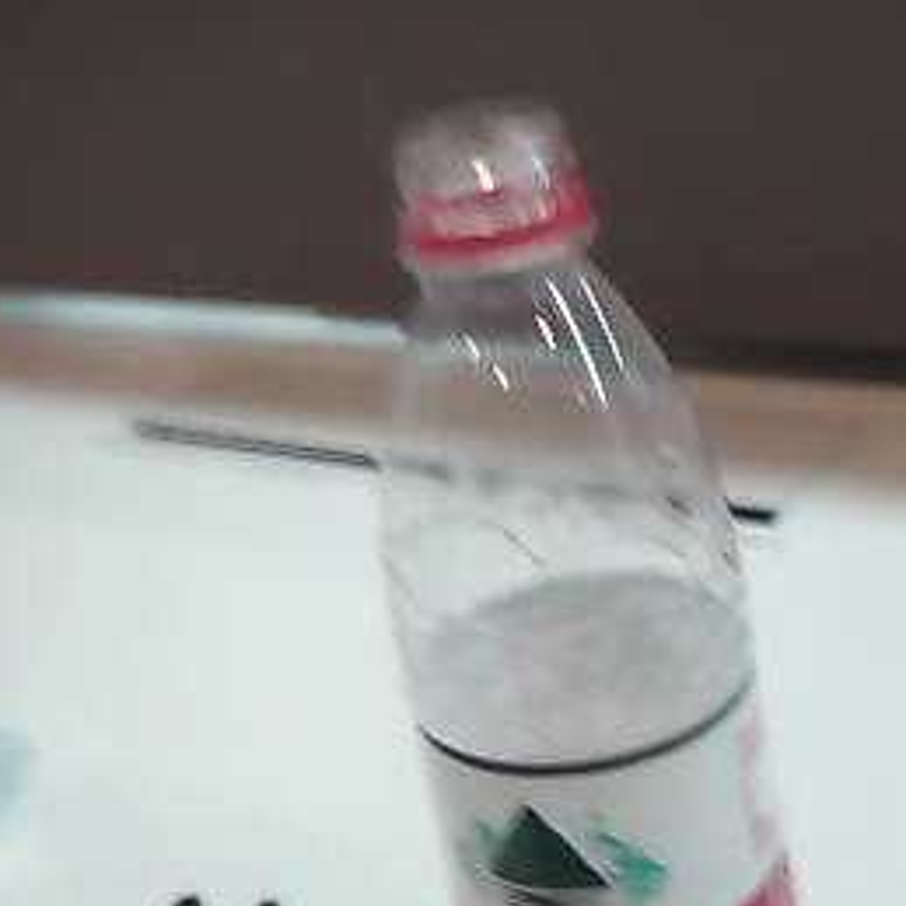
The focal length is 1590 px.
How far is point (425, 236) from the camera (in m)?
0.25
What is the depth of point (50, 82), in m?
0.97
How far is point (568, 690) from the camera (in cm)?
25.8
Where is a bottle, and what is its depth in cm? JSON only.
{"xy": [554, 512], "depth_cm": 25.7}
